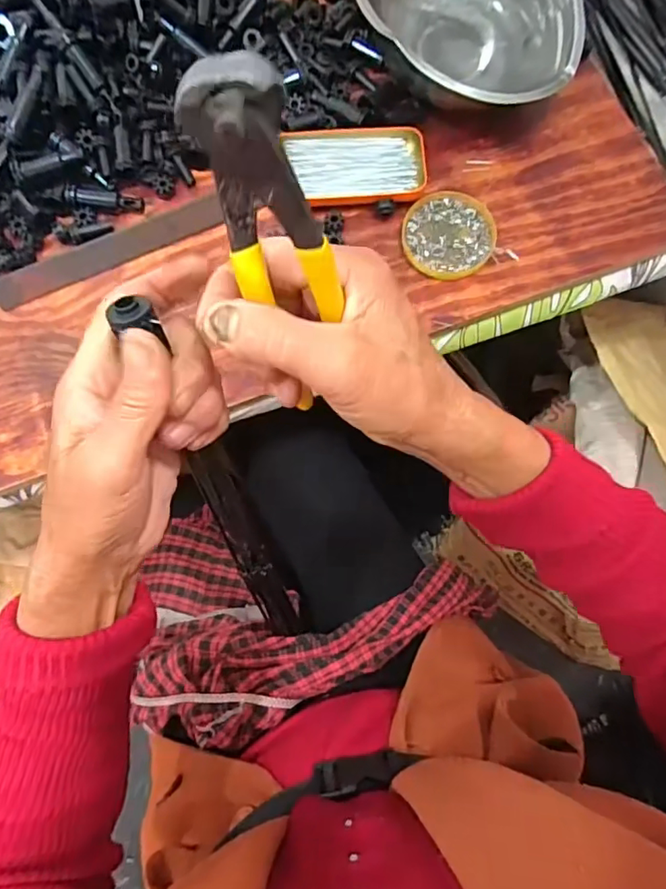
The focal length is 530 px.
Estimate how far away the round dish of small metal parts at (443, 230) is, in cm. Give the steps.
Edge pixels: (401, 236), (496, 236)
Real size ≈ 8.8 cm
Apparent size = 496 - 401 = 95 px
Distance = focal length · real size / apparent size = 530 · 8.8 / 95 = 49.1 cm
